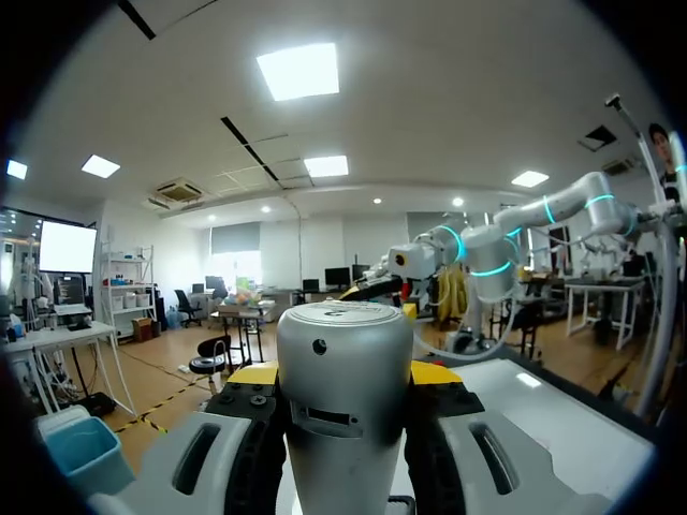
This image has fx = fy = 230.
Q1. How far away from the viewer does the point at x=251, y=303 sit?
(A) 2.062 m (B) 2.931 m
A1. A

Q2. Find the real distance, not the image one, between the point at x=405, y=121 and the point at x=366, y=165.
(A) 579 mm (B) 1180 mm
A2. B

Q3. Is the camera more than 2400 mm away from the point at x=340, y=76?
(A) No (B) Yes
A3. A

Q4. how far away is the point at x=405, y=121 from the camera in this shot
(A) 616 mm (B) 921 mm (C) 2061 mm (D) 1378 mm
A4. C

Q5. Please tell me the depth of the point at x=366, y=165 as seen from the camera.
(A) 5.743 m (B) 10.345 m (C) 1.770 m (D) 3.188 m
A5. D

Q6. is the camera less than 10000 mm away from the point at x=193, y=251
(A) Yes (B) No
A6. A

